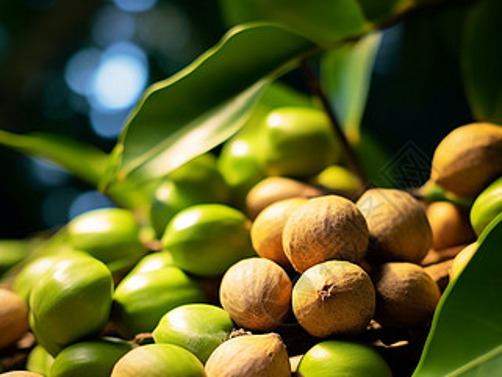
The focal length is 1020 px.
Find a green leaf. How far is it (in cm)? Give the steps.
Pixel: (204, 102)
Endpoints: (111, 182), (290, 32)
Size in pixels = sqrt((290 - 111)^2 + (182 - 32)^2) = 234 px
Physical size: about 7.0 cm
Depth = focal length * physical size / size in pixels = 1020 * 7.0 / 234 = 30.5 cm
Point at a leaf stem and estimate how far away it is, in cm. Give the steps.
Pixel: (335, 124)
Endpoints: (302, 60), (366, 185)
Size in pixels = sqrt((366 - 302)^2 + (185 - 60)^2) = 140 px
Physical size: about 4.8 cm
Depth = focal length * physical size / size in pixels = 1020 * 4.8 / 140 = 35.0 cm
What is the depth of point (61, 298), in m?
0.266
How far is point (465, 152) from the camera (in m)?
0.292
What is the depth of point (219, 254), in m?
0.289
